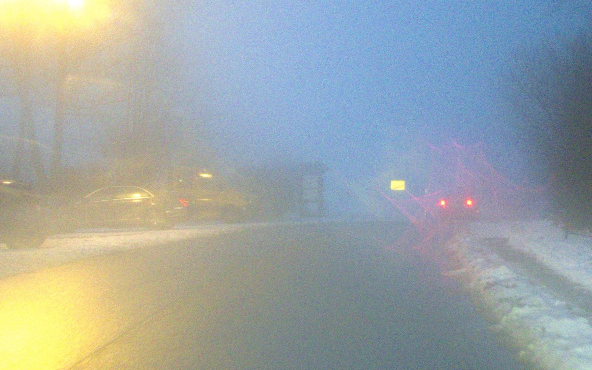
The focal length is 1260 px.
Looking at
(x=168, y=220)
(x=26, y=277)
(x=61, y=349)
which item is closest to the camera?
(x=61, y=349)

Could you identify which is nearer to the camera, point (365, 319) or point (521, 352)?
point (521, 352)

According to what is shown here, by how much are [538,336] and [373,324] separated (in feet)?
7.70

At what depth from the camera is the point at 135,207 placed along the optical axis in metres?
38.8

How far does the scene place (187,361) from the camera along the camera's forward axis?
1020cm

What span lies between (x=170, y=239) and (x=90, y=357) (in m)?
19.5

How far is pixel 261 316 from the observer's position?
1364 centimetres

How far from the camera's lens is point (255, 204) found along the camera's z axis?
48.6 meters

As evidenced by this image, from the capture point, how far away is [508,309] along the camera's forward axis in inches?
538

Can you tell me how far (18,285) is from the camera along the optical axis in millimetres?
17513

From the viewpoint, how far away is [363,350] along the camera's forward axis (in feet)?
36.0

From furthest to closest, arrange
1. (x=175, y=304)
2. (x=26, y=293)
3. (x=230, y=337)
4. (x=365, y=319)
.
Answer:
(x=26, y=293)
(x=175, y=304)
(x=365, y=319)
(x=230, y=337)

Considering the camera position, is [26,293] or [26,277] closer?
[26,293]

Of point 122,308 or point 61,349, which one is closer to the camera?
point 61,349

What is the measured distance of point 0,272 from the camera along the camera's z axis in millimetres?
18637

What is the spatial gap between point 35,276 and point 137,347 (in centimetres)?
839

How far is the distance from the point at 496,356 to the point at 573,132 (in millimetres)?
21134

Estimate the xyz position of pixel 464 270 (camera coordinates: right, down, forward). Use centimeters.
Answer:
(259, 130, 1938)

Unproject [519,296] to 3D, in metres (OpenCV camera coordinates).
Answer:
(2.53, 1.25, 14.27)

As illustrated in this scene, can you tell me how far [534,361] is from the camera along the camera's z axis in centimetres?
1025

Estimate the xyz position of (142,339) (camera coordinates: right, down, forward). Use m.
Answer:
(-1.41, 1.41, 11.54)

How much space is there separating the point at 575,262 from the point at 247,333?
874 cm

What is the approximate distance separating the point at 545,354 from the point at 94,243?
1800 cm
